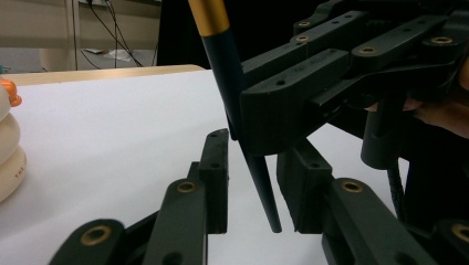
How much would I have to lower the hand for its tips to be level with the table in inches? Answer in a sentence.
I'd estimate 5.3 inches.
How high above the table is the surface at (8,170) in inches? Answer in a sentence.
Its height is 1.2 inches.
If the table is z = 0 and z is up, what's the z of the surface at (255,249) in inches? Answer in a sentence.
It's 0.0 inches up.
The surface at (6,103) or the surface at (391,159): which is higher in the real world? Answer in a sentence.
It's the surface at (391,159).
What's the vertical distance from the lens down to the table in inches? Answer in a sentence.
It's 7.6 inches up.
